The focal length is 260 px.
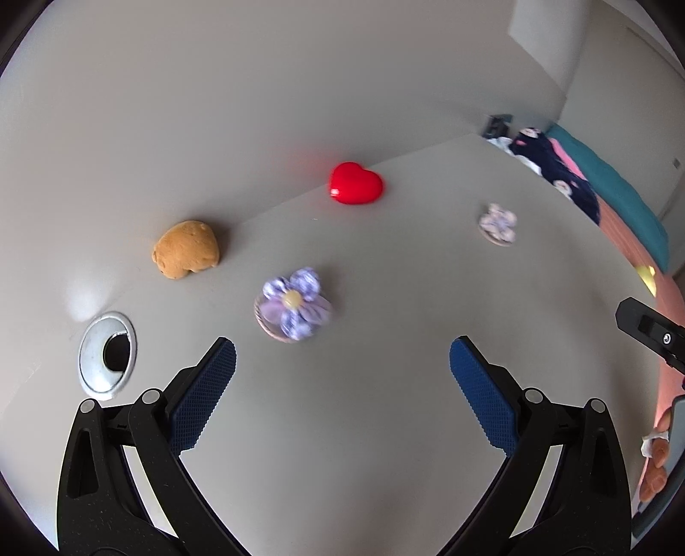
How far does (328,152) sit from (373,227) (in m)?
0.077

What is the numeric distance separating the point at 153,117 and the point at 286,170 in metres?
0.114

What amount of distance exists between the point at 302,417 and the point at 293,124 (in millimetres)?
189

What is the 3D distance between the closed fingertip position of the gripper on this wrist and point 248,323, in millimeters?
61

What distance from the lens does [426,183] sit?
0.854 feet

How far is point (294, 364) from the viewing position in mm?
140

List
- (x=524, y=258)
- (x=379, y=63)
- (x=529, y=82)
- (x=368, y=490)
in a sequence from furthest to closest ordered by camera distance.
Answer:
(x=529, y=82), (x=524, y=258), (x=379, y=63), (x=368, y=490)

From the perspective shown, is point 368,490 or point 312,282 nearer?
point 368,490

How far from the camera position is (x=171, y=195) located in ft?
0.450

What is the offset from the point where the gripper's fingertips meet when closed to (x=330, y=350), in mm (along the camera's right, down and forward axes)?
(-7, 9, 17)

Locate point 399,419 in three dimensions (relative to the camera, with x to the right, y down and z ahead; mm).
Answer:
(30, 79, 126)

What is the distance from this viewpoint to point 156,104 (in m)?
0.092

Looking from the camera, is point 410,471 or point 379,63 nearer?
point 410,471

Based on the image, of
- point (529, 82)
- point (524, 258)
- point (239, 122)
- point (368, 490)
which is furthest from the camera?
point (529, 82)

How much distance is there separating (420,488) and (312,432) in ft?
0.223

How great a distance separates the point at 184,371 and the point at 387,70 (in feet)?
0.837

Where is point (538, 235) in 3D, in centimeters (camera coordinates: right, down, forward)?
(21.9, -4.3, 23.7)

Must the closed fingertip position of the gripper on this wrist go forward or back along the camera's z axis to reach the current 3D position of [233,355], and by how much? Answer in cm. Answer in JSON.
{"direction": "back", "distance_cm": 2.7}

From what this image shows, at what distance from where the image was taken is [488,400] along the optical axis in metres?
0.071

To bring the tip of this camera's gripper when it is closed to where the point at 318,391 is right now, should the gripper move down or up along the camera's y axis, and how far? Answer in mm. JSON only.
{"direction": "down", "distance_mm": 29}

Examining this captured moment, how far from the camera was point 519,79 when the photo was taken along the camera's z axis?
0.368 meters

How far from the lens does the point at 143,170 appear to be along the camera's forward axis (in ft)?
0.366

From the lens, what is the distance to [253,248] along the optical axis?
185 millimetres

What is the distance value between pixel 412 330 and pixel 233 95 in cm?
18.3

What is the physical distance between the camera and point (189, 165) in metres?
0.134

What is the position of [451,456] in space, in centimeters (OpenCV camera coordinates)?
(6.0, 10.3, 11.3)
